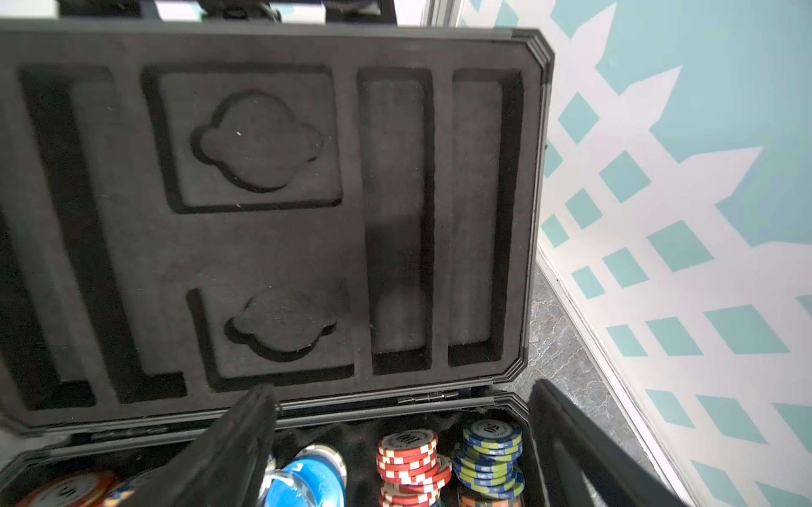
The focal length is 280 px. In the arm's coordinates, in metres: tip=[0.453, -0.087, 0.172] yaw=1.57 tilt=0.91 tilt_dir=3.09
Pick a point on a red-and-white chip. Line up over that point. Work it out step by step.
Red-and-white chip: at (406, 438)
Where the gripper would land: (389, 399)
Error right in the image ≈ 0.012 m
Error up in the image ≈ -0.022 m
Image right, in the arm's axes = (cos(yaw), sin(yaw)) = (cos(1.57), sin(1.57)) = (0.001, 1.000)
Image up, in the arm's axes = (-sin(yaw), cos(yaw)) = (-1.000, 0.001)
Move = error right · image right + error up · image up = 0.012 · (0.001, 1.000) + (-0.022) · (-1.000, 0.001) = (0.022, 0.012) m
Goal = tip + move = (0.453, -0.087) + (0.022, 0.012) = (0.475, -0.075) m
Length of the move = √(0.022² + 0.012²) = 0.025 m
Lined up to begin with (within 0.02 m)? 0.025 ≥ 0.02, so no
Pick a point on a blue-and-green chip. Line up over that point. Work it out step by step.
Blue-and-green chip: at (492, 429)
Where the gripper would land: (389, 399)
Error right in the image ≈ 0.075 m
Error up in the image ≈ -0.017 m
Image right, in the arm's axes = (cos(yaw), sin(yaw)) = (cos(1.57), sin(1.57)) = (0.001, 1.000)
Image up, in the arm's axes = (-sin(yaw), cos(yaw)) = (-1.000, 0.001)
Move = error right · image right + error up · image up = 0.075 · (0.001, 1.000) + (-0.017) · (-1.000, 0.001) = (0.017, 0.075) m
Goal = tip + move = (0.453, -0.087) + (0.017, 0.075) = (0.470, -0.012) m
Length of the move = √(0.017² + 0.075²) = 0.077 m
Lined up to begin with (within 0.02 m)? 0.077 ≥ 0.02, so no
